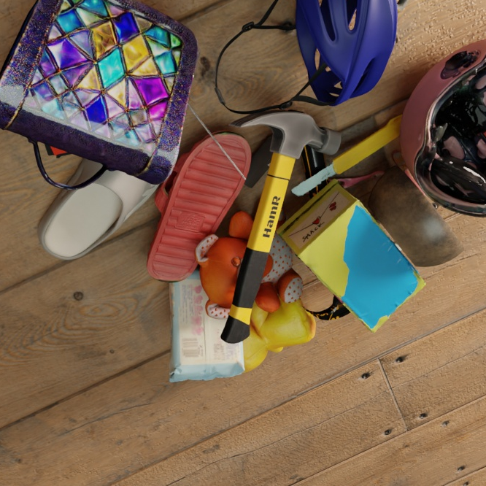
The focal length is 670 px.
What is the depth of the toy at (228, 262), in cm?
98.1
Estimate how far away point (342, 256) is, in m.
0.959
